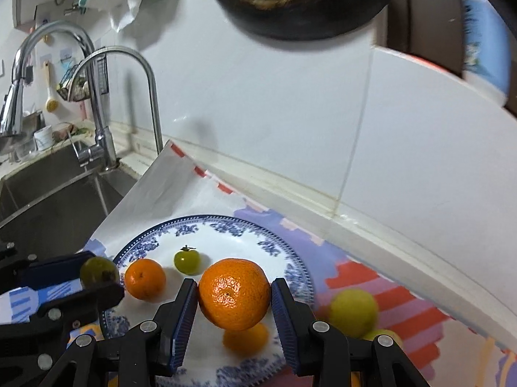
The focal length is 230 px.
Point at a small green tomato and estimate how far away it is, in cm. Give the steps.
Location: (187, 262)
Opposite edges: (174, 256), (200, 264)
Apparent size = sqrt((200 - 174)^2 + (264 - 256)^2) = 27 px
True size: about 2.8 cm
Distance from the camera = focal length * true size / apparent size = 230 * 2.8 / 27 = 23.9 cm
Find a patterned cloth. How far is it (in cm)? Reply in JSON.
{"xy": [414, 301], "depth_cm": 19.3}
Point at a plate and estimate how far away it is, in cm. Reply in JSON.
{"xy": [298, 264], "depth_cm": 23.9}
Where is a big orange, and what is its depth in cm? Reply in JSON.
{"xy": [233, 293], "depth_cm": 10.7}
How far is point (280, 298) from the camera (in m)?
0.097
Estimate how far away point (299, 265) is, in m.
0.237
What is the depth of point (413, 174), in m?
0.169
